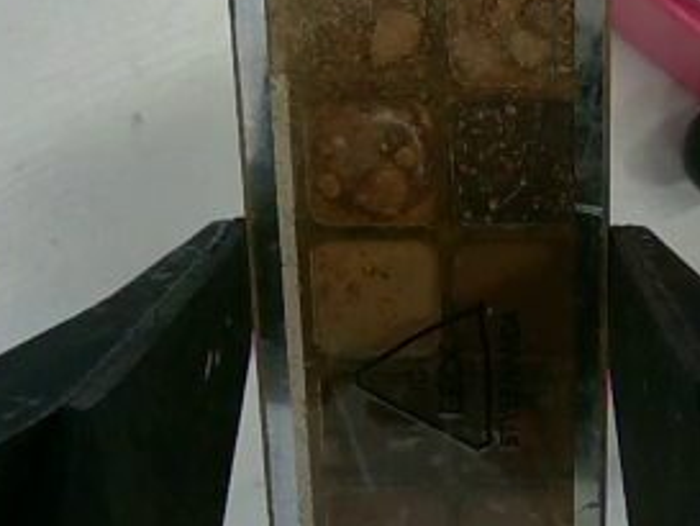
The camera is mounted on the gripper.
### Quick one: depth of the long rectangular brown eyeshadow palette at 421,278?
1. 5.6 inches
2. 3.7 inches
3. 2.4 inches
1.

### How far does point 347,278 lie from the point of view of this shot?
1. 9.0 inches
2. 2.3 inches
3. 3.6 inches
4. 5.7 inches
4.

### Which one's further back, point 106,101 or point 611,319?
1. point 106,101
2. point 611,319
1.

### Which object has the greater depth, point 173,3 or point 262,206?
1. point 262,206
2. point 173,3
2.

